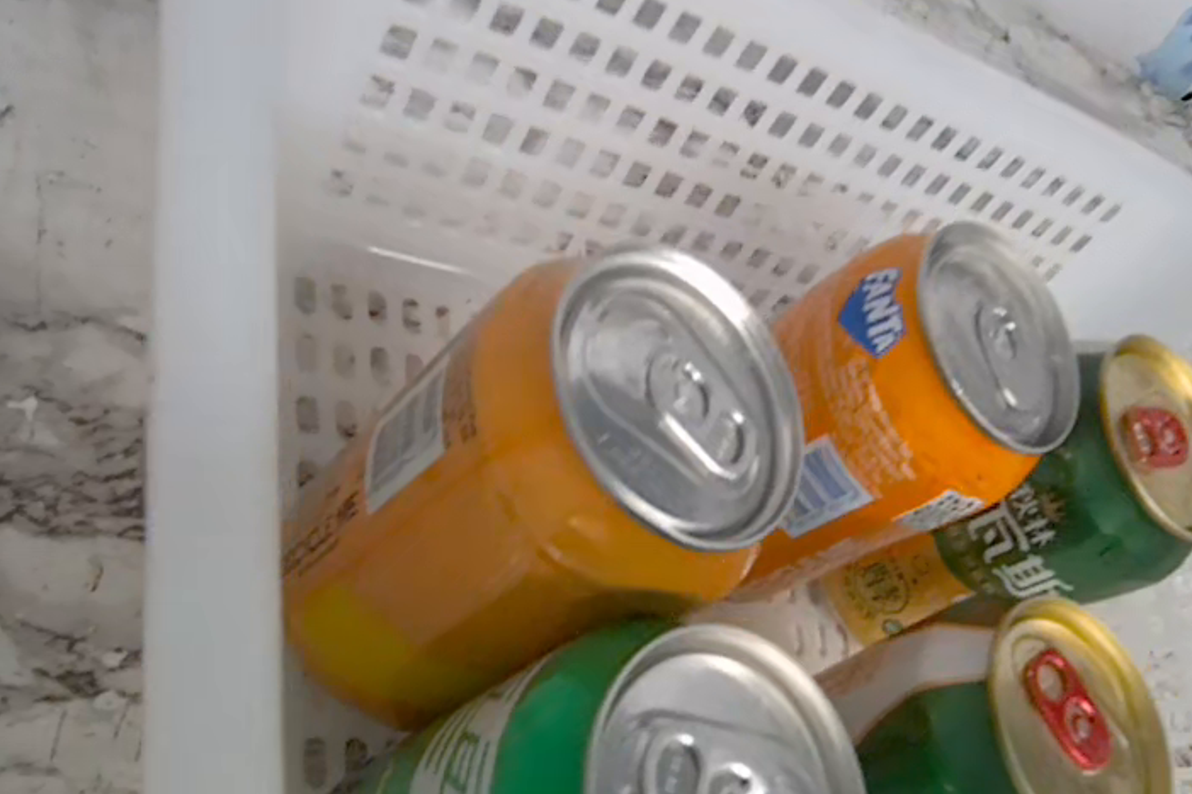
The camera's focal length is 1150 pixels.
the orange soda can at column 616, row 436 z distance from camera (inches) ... 7
